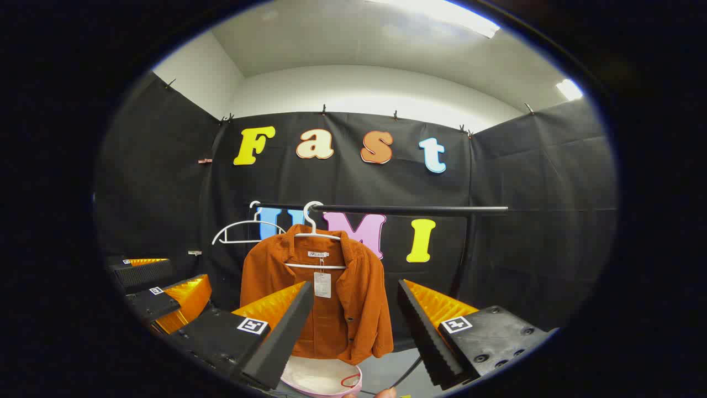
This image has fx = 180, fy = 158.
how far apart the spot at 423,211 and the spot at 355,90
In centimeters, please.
~144.9 cm
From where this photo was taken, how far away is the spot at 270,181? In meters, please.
The depth is 0.959 m.
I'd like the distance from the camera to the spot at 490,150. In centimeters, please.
Depth: 98.6 cm.
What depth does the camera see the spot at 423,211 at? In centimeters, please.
It's roughly 28.8 cm from the lens.
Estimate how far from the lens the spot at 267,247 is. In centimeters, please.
Depth: 39.6 cm.
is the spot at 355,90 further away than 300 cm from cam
nope
